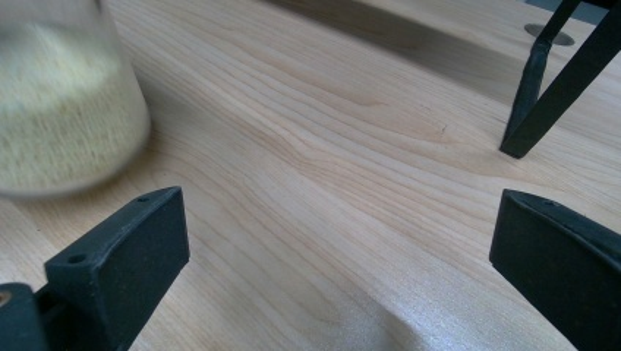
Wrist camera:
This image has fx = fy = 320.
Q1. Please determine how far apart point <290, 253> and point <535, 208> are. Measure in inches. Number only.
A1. 5.0

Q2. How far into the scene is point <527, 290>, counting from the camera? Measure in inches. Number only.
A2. 3.3

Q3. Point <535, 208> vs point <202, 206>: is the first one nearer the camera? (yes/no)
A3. yes

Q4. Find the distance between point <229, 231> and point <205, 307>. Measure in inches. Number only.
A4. 1.7

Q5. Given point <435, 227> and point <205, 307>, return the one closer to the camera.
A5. point <205, 307>

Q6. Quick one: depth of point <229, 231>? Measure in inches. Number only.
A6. 7.2

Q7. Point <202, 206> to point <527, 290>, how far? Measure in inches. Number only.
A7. 6.5

